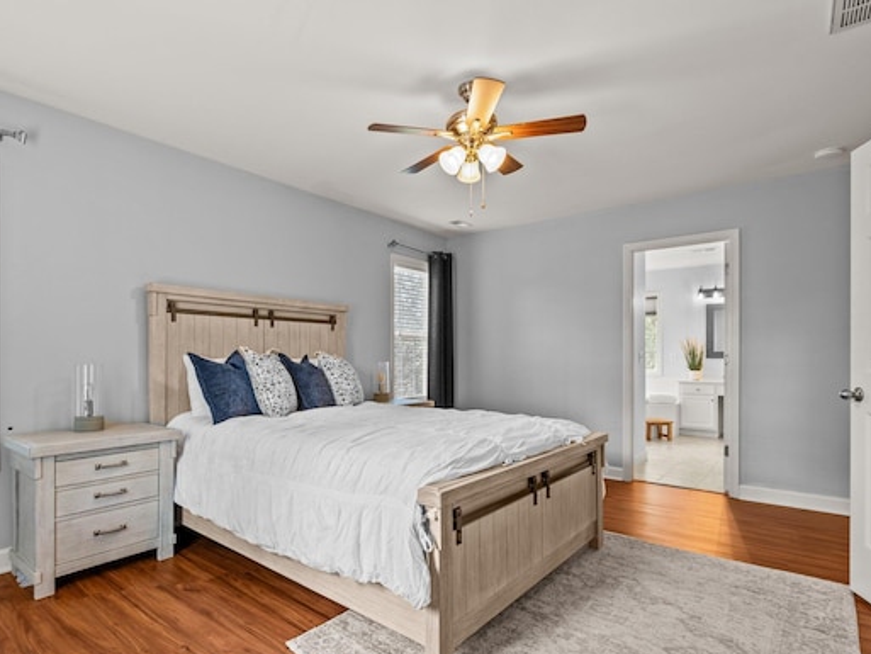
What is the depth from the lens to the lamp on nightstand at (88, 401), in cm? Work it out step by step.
Edges: (88, 363), (88, 432)
Actual size across the view ~ 38.3 cm
Size in pixels = 432 - 363 = 69 px
Focal length ~ 520 px
Distance = focal length * actual size / size in pixels = 520 * 38.3 / 69 = 288.6 cm
